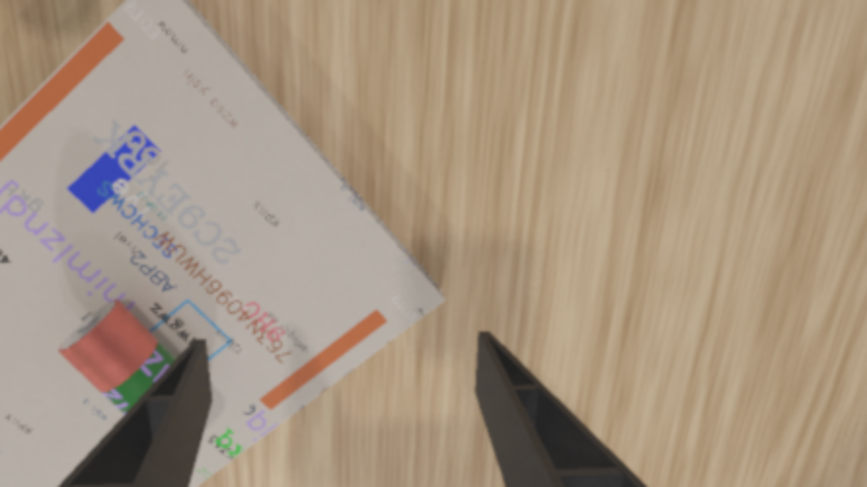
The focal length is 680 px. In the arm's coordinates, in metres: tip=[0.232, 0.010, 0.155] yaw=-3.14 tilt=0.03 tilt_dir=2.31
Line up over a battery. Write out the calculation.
Battery: pixel (115, 355)
Where the gripper would land: (336, 236)
Offset right in the image ≈ -0.074 m
Offset up in the image ≈ -0.031 m
Image right, in the arm's axes = (cos(yaw), sin(yaw)) = (cos(-3.14), sin(-3.14)) = (-1.000, -0.002)
Image up, in the arm's axes = (-sin(yaw), cos(yaw)) = (0.002, -1.000)
Move = offset right × image right + offset up × image up = -0.074 × (-1.000, -0.002) + (-0.031) × (0.002, -1.000) = (0.074, 0.031) m
Target = tip + move = (0.232, 0.010) + (0.074, 0.031) = (0.306, 0.041) m
Distance to move = √(0.074² + 0.031²) = 0.080 m
Lined up before the move (within 0.02 m)? 0.080 ≥ 0.02, so no
